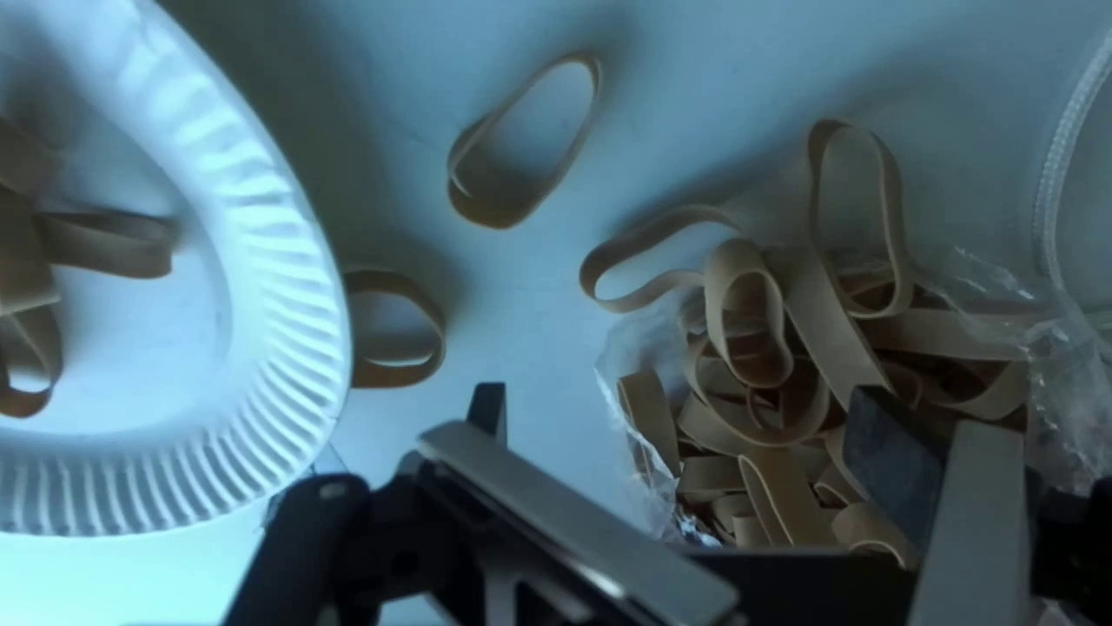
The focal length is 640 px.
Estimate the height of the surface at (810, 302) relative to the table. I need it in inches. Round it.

roughly 1 inch

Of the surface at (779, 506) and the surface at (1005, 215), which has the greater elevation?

the surface at (779, 506)

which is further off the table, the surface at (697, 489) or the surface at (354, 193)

the surface at (697, 489)

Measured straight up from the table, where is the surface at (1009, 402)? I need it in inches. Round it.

roughly 2 inches

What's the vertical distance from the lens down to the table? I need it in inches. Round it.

roughly 7 inches

